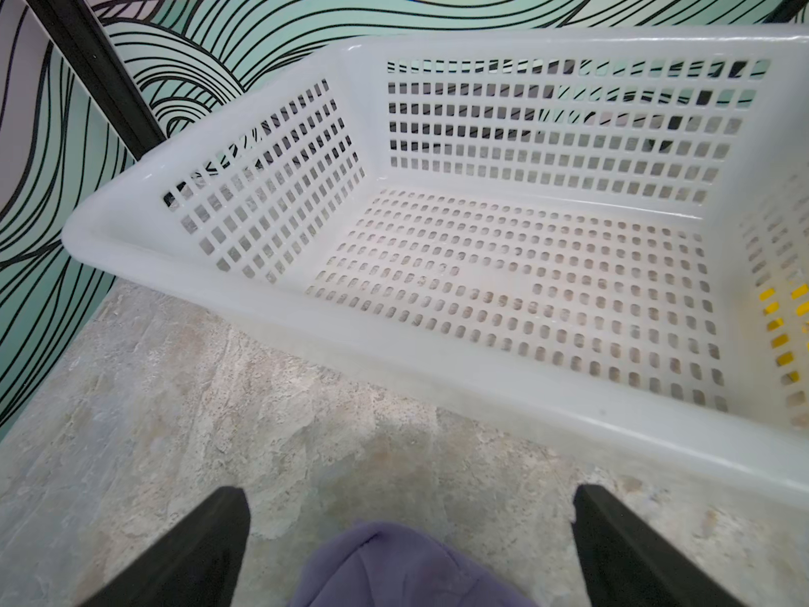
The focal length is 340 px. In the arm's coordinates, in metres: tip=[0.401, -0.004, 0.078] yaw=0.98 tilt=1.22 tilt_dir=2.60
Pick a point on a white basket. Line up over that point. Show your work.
White basket: at (473, 222)
Where the gripper would land: (429, 545)
Error right in the image ≈ 0.045 m
Error up in the image ≈ 0.205 m
Image right, in the arm's axes = (cos(yaw), sin(yaw)) = (cos(0.98), sin(0.98)) = (0.557, 0.830)
Image up, in the arm's axes = (-sin(yaw), cos(yaw)) = (-0.830, 0.557)
Move = error right × image right + error up × image up = 0.045 × (0.557, 0.830) + 0.205 × (-0.830, 0.557) = (-0.145, 0.152) m
Target = tip + move = (0.401, -0.004) + (-0.145, 0.152) = (0.256, 0.148) m
Length of the move = √((-0.145)² + 0.152²) = 0.210 m
Lined up already (within 0.02 m)? 0.210 ≥ 0.02, so no
